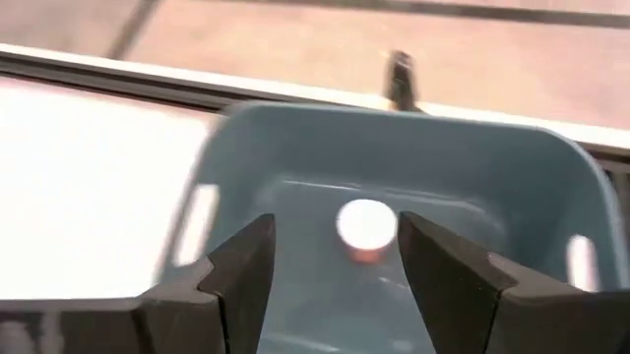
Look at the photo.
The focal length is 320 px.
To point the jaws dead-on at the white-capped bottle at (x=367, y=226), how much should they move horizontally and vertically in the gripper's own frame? 0.017 meters right, 0.028 meters down
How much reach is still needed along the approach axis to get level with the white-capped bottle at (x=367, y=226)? roughly 0.051 meters
